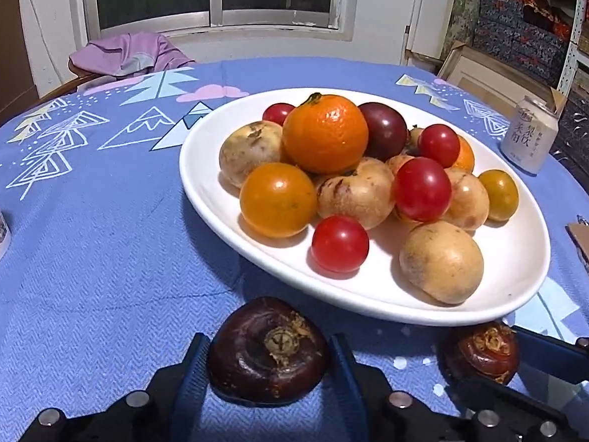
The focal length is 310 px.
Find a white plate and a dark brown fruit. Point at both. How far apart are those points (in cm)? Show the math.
White plate: at (515, 248), depth ≈ 15.6 cm
Dark brown fruit: at (268, 356), depth ≈ 10.7 cm
Gap in the image plane ≈ 17.1 cm
Depth gap = 15.6 − 10.7 = 4.9 cm
Straight-line distance = √(gap in the image plane² + depth gap²) = √(17.1² + 4.9²) = 17.8 cm
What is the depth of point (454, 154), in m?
0.163
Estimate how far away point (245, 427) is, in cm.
10.9
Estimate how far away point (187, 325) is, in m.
0.138
